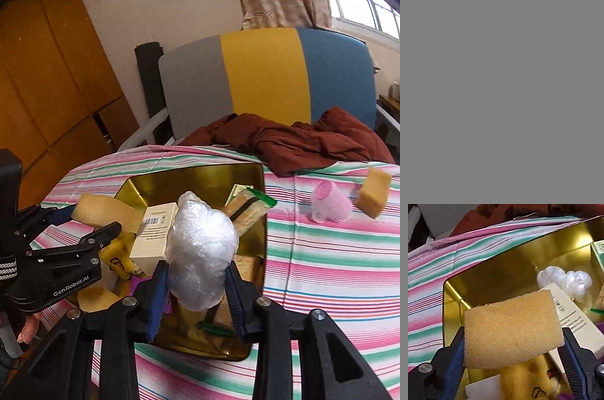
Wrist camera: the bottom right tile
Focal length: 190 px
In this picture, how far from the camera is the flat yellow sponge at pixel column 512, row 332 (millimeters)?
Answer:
92 millimeters
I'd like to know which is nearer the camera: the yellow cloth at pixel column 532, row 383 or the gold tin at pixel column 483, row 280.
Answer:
the yellow cloth
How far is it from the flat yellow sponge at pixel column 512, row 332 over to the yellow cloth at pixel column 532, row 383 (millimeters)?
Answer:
86 millimeters
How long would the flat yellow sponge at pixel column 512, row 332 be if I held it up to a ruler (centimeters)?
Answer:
5.0 centimeters
